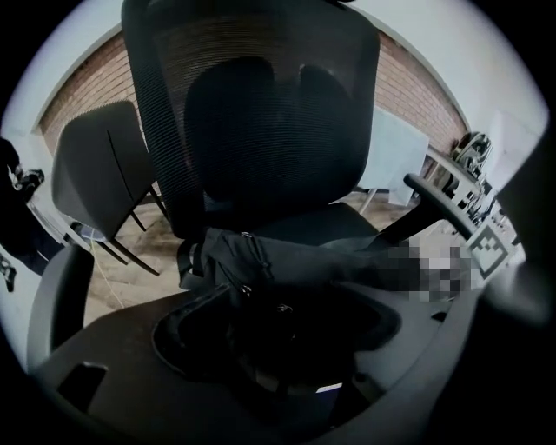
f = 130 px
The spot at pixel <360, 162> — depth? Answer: 27.5 cm
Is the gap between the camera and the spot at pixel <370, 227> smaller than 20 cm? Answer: No
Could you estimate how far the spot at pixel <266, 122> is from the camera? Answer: 17.7 cm
